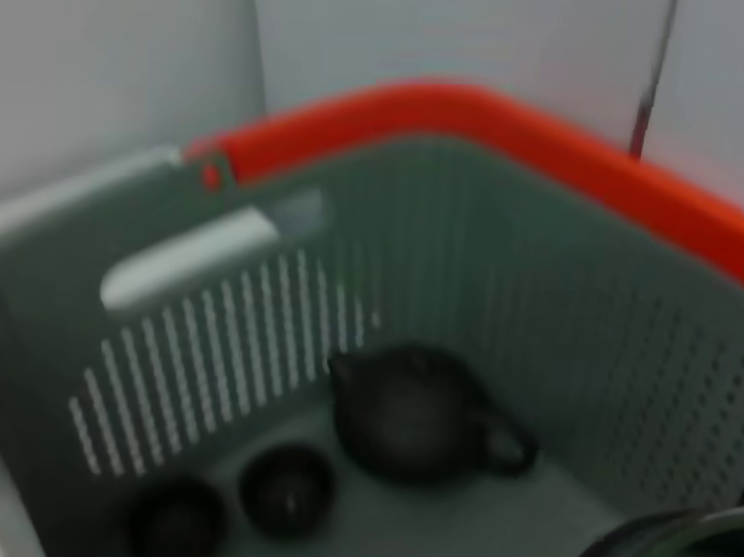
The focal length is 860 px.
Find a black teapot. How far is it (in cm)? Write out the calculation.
Position in the image: (417, 419)
Edges: (336, 423), (493, 406)
Size in the image = sqrt((493 - 336)^2 + (423 - 406)^2) = 158 px
True size ≈ 8.4 cm
Depth = focal length * true size / size in the image = 860 * 8.4 / 158 = 45.7 cm
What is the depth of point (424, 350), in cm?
46.5
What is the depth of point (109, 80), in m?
0.685
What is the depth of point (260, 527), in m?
0.420
